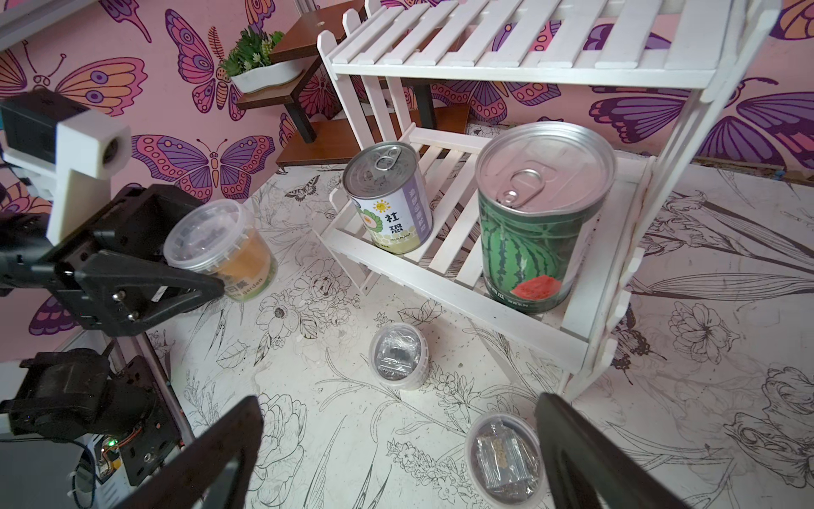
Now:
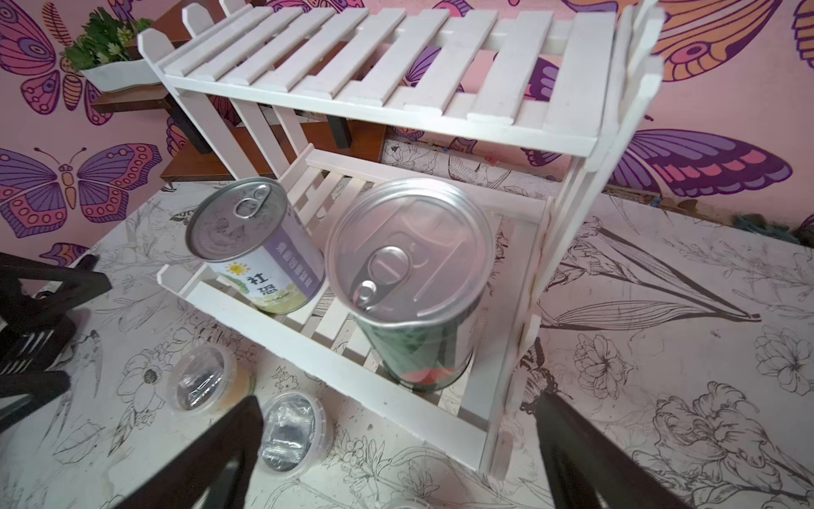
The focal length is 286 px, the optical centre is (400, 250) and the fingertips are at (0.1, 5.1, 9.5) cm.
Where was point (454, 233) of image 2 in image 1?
[578, 159]
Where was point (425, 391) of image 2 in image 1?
[528, 312]
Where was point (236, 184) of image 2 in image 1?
[372, 147]
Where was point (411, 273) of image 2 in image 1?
[545, 185]
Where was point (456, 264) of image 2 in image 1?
[582, 178]
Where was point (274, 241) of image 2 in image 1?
[408, 187]
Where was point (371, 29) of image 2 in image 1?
[496, 12]
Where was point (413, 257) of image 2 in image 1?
[545, 176]
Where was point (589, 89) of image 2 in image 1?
[709, 33]
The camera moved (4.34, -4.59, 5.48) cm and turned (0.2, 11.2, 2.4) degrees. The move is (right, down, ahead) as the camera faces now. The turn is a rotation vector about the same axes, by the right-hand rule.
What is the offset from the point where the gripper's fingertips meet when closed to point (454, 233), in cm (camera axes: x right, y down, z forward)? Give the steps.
Match in image 1: (578, 159)
Lens distortion: small, but non-square pixels can throw off triangulation
Depth by eye ~ 13.0 cm
Right of the camera = (x - centre x) * depth / focal length = (454 - 400) * 13.0 / 286 = 2.5 cm
Down from the camera = (y - centre y) * depth / focal length = (233 - 250) * 13.0 / 286 = -0.8 cm
Offset = (right, down, depth) - fingertips = (2.5, -0.8, 13.0) - (0.1, 5.1, 9.5) = (2.4, -5.9, 3.5) cm
Between the fingers? no
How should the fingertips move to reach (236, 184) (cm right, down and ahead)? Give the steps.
Match in image 1: (372, 147)
Lens distortion: small
Corrected for the turn = (372, 147) rotated by (-0.2, -11.2, -2.4) degrees = (309, 146)
Parallax in x = 309 - 236 = 73 px
Pixels from centre = 309 - 400 = -91 px
Depth = (focal length * move right - pixels from centre * move ahead) / parallax = (286 * 4.34 - (-91) * 5.48) / 73 = (1241.24 - (-498.68)) / 73 = 1739.92 / 73 = 23.8 cm
Right of the camera ~ -13.6 cm
Down from the camera ~ -5.1 cm
Offset = (right, down, depth) - fingertips = (-13.6, -5.1, 23.8) - (0.1, 5.1, 9.5) = (-13.7, -10.2, 14.3) cm
Between the fingers? no
